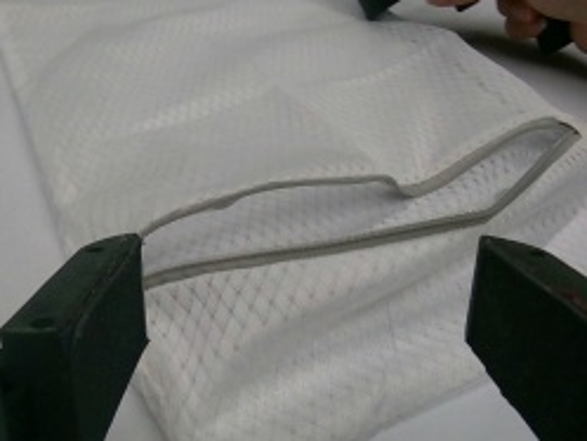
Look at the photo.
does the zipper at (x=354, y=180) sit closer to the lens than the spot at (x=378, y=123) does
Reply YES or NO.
YES
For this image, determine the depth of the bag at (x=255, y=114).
The camera is 28.8cm from the bag at (x=255, y=114).
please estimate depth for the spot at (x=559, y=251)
The spot at (x=559, y=251) sits about 22.8cm away.
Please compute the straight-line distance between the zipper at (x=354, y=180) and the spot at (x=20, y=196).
Roughly 15.6cm in a straight line.
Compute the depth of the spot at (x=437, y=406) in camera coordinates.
16.9cm.
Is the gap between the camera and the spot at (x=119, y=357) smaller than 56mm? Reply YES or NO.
NO
